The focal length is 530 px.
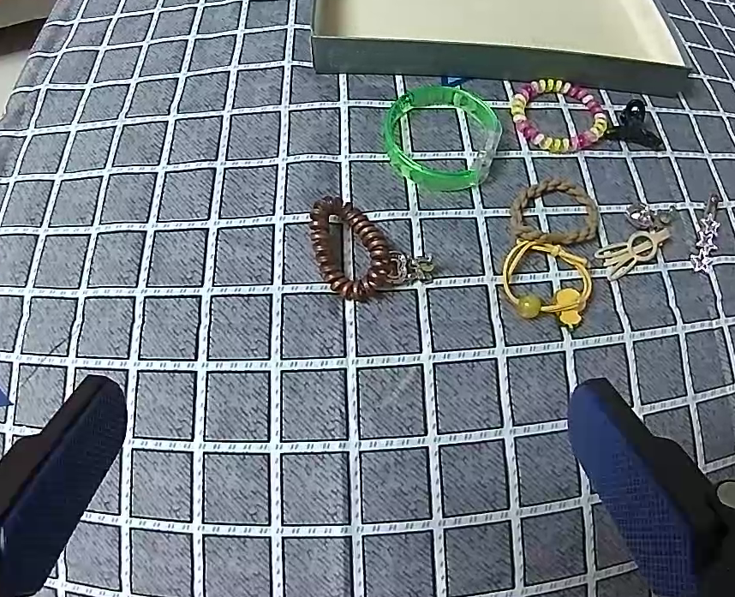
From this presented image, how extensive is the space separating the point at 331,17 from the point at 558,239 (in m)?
0.243

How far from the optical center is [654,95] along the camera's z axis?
0.361 m

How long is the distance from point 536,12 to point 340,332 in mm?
317

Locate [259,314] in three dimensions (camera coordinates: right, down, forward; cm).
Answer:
(-5.8, 0.9, 28.4)

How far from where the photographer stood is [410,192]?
31.6 cm

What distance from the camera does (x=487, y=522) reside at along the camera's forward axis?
9.76 inches

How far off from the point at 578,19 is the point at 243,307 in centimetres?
36.3

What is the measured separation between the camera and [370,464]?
0.257 meters

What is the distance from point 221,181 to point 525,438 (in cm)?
23.3

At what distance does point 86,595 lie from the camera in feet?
0.727

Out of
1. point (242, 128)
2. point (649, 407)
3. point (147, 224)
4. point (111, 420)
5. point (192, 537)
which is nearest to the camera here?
point (111, 420)

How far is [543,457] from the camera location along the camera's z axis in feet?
0.854

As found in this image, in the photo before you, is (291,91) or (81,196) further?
(291,91)

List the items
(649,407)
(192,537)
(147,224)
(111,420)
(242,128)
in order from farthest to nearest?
(242,128) > (147,224) > (649,407) > (192,537) > (111,420)

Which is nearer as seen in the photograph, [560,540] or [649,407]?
[560,540]

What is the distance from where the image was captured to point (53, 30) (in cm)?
36.6

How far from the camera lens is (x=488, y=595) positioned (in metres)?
0.234

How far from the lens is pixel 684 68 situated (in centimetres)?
34.0

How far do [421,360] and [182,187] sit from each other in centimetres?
17.9

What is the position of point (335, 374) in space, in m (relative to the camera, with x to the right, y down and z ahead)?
(-0.016, 0.040, 0.274)

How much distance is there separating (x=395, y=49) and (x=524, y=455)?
10.74 inches

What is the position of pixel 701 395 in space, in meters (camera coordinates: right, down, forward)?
(0.202, 0.065, 0.272)

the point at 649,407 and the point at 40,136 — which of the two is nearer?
the point at 649,407
